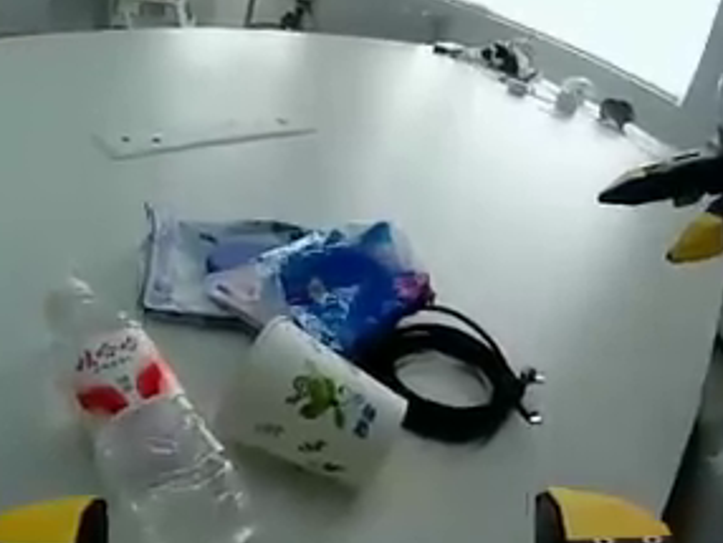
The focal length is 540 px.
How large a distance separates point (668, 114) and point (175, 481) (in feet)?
8.236

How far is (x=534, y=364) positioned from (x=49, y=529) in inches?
15.05

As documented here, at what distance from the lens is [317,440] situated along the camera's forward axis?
0.245 metres

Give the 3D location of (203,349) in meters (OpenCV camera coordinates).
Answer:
(-0.100, 0.050, 0.325)

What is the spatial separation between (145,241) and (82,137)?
21.7cm

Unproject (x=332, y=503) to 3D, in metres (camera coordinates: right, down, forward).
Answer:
(-0.014, 0.121, 0.259)

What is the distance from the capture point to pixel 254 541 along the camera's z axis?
0.229 meters

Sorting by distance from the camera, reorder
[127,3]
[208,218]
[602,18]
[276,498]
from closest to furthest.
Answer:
[276,498] → [208,218] → [602,18] → [127,3]

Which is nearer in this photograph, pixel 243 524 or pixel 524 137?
pixel 243 524

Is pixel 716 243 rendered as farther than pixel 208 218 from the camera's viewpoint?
No

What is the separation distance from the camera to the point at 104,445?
206 mm

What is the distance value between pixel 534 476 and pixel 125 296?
29.8 cm

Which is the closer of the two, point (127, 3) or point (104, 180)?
point (104, 180)

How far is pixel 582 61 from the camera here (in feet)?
7.441

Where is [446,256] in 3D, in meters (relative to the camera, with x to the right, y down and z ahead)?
(0.082, -0.015, 0.512)

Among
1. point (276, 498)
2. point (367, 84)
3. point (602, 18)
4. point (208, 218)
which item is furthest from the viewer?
point (602, 18)

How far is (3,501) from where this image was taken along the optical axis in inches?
7.68

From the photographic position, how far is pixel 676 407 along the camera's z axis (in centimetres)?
40.9

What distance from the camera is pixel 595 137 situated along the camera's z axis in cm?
129.6

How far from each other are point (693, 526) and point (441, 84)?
1.125m

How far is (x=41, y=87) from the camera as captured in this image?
0.614 metres

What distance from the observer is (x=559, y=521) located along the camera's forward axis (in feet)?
0.313

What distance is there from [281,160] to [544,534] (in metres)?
0.541
